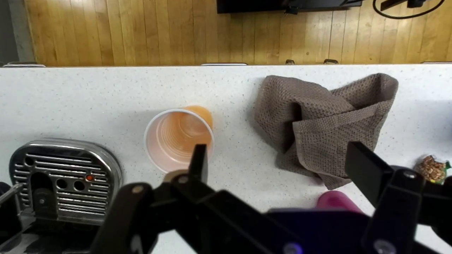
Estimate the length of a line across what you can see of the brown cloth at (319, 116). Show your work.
True size ≈ 18.9 cm
Edge pixels: (258, 92), (377, 139)
Size in the image = √((377 - 258)² + (139 - 92)²) = 128 px
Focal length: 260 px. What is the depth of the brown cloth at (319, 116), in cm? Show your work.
Depth = focal length · true size / size in the image = 260 · 18.9 / 128 = 38.4 cm
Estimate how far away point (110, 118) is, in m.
0.445
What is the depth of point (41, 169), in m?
0.428
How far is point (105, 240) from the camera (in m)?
0.083
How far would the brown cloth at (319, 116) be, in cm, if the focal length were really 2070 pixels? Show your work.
Depth = focal length · true size / size in the image = 2070 · 18.9 / 128 = 305.6 cm
